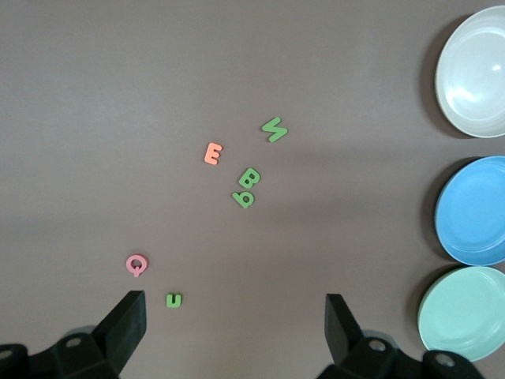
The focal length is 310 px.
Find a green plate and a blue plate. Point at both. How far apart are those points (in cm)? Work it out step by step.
Green plate: at (461, 309), depth ≈ 58.5 cm
Blue plate: at (470, 207), depth ≈ 54.7 cm
Difference in the image plane ≈ 20.0 cm
Depth difference = 58.5 - 54.7 = 3.8 cm
Distance = √(difference in the image plane² + depth difference²) = √(20.0² + 3.8²) = 20.4 cm
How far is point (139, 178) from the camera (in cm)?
48.5
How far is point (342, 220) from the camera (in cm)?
53.2
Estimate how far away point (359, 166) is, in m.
0.517
